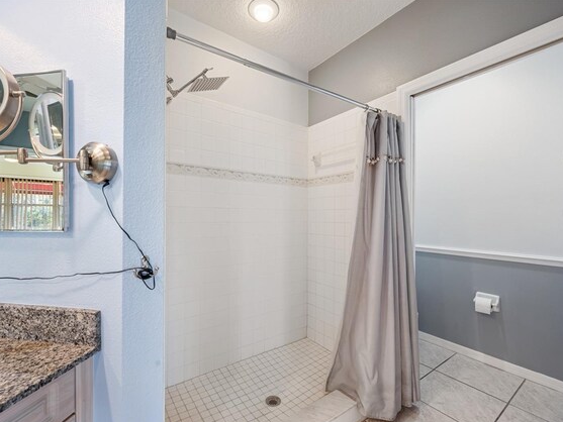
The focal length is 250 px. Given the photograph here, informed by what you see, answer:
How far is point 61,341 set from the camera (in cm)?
77

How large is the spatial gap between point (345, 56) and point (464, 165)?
1.42 meters

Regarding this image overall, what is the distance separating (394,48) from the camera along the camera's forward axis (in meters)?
1.81

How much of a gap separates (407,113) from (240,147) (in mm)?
1216

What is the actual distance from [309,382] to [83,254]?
166 cm

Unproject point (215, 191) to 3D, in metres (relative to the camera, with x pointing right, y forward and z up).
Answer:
(-0.50, 1.90, 0.15)

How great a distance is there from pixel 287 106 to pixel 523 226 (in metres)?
2.11

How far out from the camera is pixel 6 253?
0.82m

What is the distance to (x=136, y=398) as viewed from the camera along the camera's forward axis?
2.57 ft

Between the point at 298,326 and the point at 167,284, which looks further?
the point at 298,326

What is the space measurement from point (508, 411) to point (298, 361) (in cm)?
130

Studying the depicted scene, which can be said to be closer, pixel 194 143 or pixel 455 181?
pixel 194 143

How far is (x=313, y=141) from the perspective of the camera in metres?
2.42

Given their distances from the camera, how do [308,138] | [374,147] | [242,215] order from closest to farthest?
[374,147]
[242,215]
[308,138]

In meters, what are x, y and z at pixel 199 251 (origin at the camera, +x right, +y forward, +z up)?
(-0.60, 1.83, -0.30)

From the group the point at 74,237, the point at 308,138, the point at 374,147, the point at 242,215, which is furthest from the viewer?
the point at 308,138

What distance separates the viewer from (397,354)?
1498 mm

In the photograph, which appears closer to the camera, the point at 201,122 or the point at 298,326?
the point at 201,122

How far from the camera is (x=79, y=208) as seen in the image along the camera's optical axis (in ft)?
2.60

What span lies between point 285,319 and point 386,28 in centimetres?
243

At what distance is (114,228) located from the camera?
30.2 inches

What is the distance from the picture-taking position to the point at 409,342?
5.00ft

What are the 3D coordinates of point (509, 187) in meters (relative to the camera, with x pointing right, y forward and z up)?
(1.80, 2.06, 0.19)
